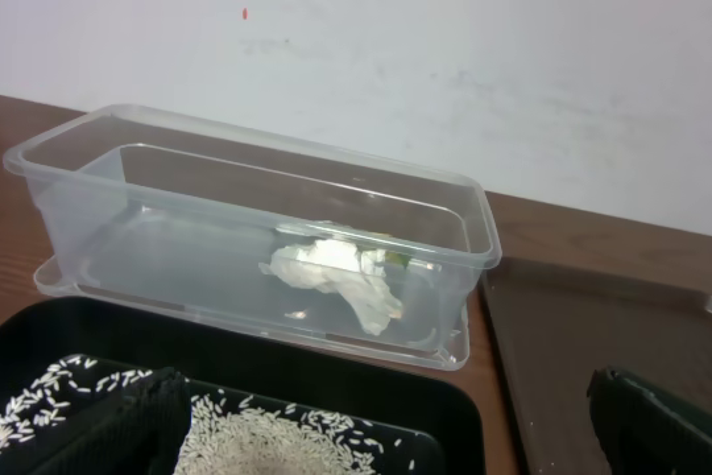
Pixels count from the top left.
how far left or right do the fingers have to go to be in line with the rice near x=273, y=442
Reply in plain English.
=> The horizontal offset in the image from the tool tip to the rice near x=273, y=442 is 0.065 m to the left.
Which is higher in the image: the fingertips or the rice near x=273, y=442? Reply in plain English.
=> The fingertips are higher in the image.
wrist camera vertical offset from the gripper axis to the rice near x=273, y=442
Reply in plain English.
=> In the gripper frame, the vertical correction needed to align with the rice near x=273, y=442 is 0.141 m down.
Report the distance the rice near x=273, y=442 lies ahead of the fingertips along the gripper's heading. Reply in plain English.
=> Measured along the approach axis, the fingertips are short of the rice near x=273, y=442 by 0.097 m.
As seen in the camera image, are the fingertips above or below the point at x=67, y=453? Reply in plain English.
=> In the camera image, the fingertips are above the point at x=67, y=453.
